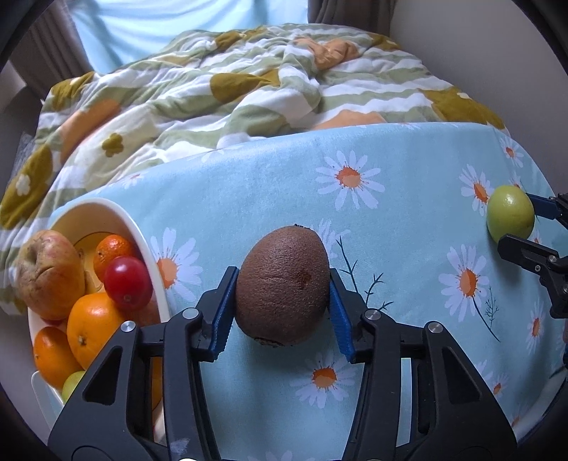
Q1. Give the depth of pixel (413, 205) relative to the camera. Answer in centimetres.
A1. Depth: 15 centimetres.

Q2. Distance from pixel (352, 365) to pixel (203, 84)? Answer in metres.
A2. Just about 0.58 metres.

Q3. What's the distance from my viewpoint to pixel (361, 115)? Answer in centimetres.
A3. Pixel (361, 115) sits about 39 centimetres away.

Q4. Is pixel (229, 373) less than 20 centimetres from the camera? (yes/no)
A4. Yes

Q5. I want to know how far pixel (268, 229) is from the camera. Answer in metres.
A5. About 0.14 metres from the camera.

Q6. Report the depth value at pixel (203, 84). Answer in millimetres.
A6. Roughly 441 millimetres.

